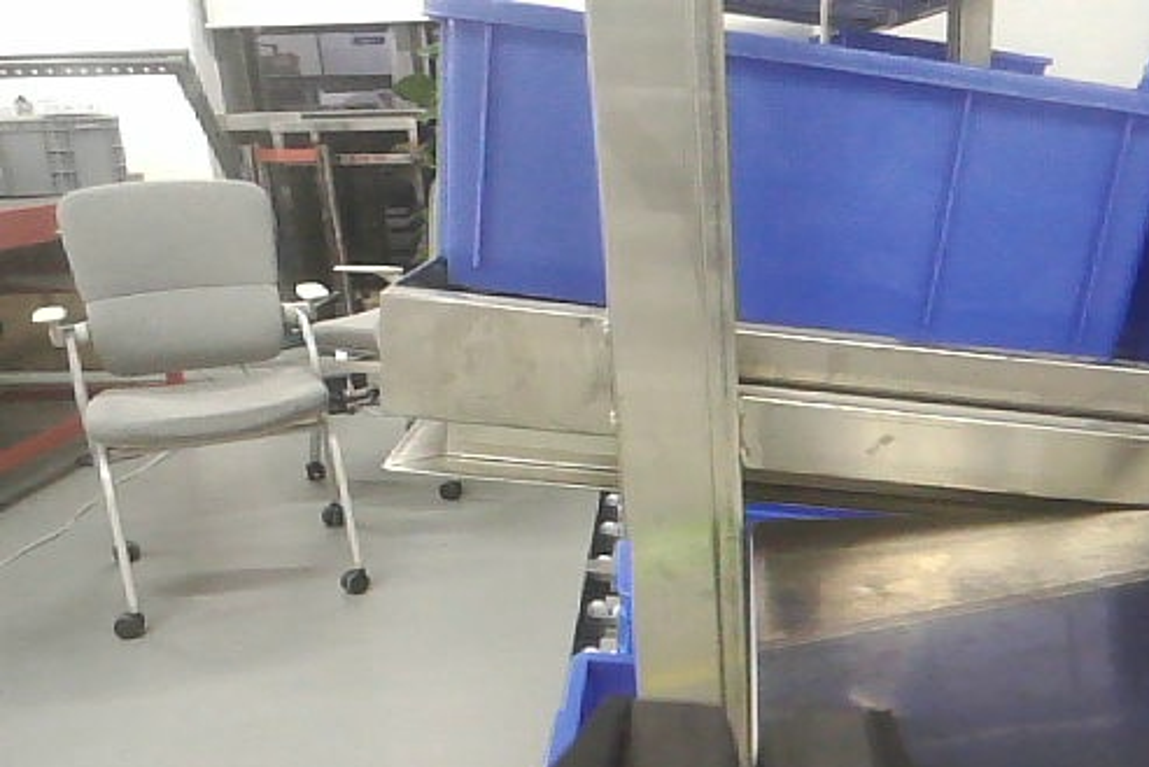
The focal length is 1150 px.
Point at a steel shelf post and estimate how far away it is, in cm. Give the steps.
Location: (670, 348)
Endpoints: (613, 402), (737, 396)
Apparent span = √((737 - 613)² + (402 - 396)²) = 124 px
Actual span ≈ 6.0 cm
Distance = focal length · actual span / apparent span = 1150 · 6.0 / 124 = 55.6 cm
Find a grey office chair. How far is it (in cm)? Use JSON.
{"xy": [199, 348], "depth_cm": 268.1}
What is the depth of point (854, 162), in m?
0.696
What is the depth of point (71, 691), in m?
2.227
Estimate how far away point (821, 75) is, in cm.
68.0
